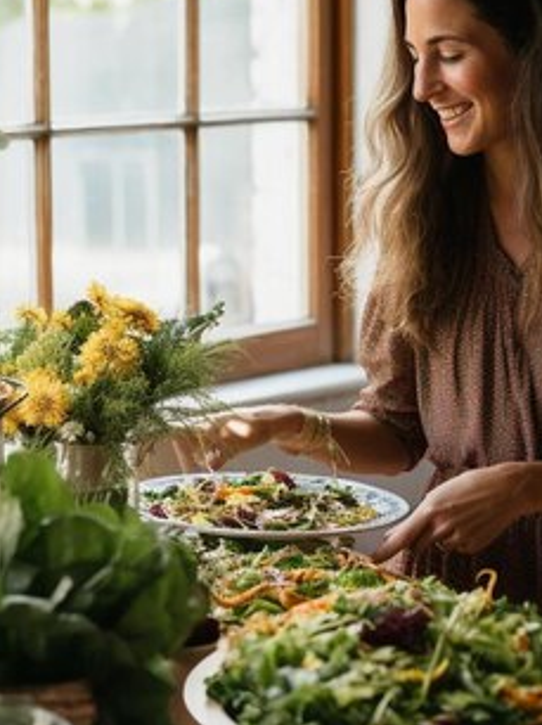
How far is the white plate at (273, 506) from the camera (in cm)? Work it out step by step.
Endpoints: (137, 506), (410, 506)
Real size: about 38.3 cm
Size in pixels = 410 - 137 = 273 px
Focal length: about 1970 px
Depth = focal length * real size / size in pixels = 1970 * 38.3 / 273 = 276.4 cm
